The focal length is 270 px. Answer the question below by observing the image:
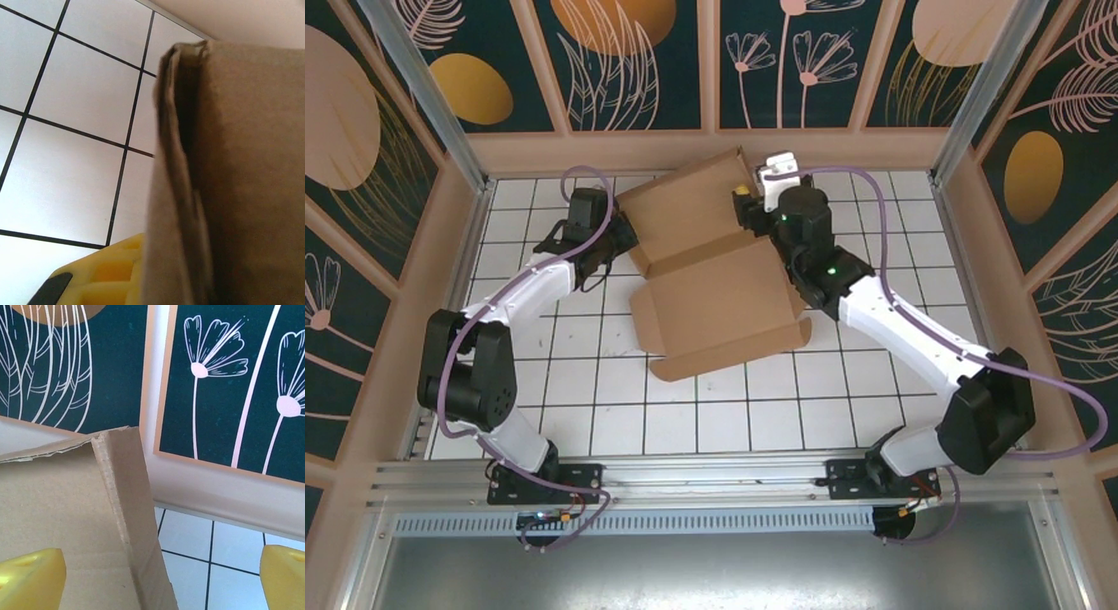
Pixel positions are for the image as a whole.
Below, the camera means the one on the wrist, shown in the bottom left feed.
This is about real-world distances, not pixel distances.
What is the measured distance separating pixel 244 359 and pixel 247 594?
0.363 meters

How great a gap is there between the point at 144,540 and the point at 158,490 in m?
0.422

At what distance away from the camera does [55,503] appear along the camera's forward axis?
185 millimetres

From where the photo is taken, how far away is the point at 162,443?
0.505 metres

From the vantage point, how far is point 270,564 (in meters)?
0.084

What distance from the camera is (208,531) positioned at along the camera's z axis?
51.1 centimetres

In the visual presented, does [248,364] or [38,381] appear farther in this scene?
[38,381]

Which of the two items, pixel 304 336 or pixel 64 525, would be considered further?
pixel 304 336

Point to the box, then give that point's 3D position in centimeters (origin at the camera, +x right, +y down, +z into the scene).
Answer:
(28,507), at (-9.0, 3.6, 19.4)

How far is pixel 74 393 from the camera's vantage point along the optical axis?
49.5 cm

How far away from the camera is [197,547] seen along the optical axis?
0.478m

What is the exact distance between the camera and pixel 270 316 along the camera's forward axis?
353 millimetres

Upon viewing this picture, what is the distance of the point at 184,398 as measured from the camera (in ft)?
1.466

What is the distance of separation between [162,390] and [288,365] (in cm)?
19.2

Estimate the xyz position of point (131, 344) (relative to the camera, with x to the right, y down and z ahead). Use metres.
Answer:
(-0.033, -0.176, 0.420)

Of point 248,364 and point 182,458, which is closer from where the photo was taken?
point 248,364

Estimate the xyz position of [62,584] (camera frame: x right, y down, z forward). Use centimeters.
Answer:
(-3.2, 4.5, 9.3)

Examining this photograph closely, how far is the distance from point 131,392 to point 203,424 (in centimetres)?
13.7
